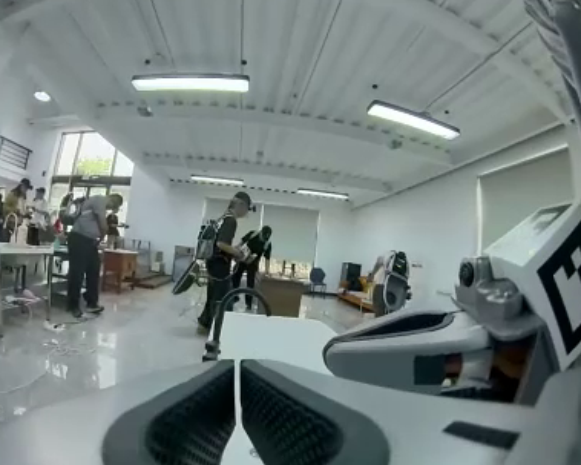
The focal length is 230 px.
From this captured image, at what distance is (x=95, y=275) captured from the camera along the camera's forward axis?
2.147 metres

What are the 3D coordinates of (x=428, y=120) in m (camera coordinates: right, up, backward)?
(1.541, 1.213, -2.358)

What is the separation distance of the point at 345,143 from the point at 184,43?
9.030 feet

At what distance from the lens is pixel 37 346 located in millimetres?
1028

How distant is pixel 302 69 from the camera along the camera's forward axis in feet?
7.302

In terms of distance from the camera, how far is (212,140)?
149.62 inches

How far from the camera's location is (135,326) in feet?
6.916

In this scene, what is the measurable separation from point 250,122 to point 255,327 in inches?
103.60

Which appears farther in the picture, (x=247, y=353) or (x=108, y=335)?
(x=108, y=335)

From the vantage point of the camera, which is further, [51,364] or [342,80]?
[342,80]

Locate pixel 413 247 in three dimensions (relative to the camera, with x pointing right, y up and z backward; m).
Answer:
(2.484, -0.280, -4.609)

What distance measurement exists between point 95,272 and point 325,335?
2682mm

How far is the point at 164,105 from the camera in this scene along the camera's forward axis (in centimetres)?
266.2

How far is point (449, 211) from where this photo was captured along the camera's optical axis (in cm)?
389.1

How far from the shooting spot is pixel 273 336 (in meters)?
1.171

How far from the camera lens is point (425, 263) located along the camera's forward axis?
4233 mm

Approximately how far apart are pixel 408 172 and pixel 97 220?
17.479 ft

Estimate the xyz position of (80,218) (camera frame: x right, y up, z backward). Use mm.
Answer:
(-2351, 204, -1960)

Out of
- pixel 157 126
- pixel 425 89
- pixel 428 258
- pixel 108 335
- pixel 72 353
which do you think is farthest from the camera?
pixel 428 258

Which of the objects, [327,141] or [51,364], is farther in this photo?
[327,141]

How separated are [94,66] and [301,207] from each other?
460.2 centimetres

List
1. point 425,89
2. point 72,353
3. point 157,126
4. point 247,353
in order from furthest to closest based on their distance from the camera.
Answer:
1. point 157,126
2. point 425,89
3. point 72,353
4. point 247,353

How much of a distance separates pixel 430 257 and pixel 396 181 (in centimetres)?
183.0
